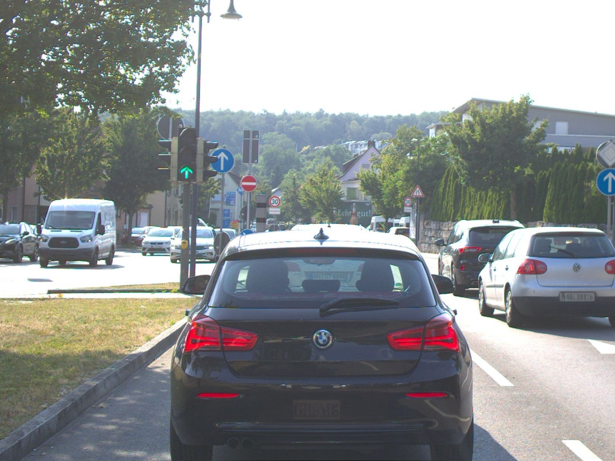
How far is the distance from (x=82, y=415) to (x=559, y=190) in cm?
5501

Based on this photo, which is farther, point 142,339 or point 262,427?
point 142,339

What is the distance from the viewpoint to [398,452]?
22.8 feet

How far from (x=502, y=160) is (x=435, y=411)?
177 ft

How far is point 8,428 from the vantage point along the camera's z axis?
8.83 metres

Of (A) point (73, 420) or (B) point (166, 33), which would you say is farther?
(B) point (166, 33)

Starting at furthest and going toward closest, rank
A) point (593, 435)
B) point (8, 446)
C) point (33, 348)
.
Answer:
1. point (33, 348)
2. point (593, 435)
3. point (8, 446)

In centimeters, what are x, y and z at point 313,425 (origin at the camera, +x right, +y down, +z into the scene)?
(3, 101, 685)

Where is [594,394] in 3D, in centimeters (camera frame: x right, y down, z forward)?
(256, 146, 1172)

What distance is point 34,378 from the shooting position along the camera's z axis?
37.5ft

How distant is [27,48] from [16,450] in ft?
24.0

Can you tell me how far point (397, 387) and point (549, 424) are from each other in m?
3.25

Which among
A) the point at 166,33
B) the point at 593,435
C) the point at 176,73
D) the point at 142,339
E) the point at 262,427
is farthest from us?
the point at 166,33

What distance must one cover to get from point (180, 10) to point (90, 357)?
14.9 ft

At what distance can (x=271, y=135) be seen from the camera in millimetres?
49353

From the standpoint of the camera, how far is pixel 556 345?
1632cm

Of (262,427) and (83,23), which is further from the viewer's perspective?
(83,23)

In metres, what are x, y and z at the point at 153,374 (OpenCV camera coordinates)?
(-1.52, 1.41, 12.99)

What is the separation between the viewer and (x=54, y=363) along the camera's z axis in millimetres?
12557

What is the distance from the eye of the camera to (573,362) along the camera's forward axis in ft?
46.9

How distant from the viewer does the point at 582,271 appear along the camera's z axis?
1819 cm

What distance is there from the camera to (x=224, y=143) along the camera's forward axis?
27942 millimetres

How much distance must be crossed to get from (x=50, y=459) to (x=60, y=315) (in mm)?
11387
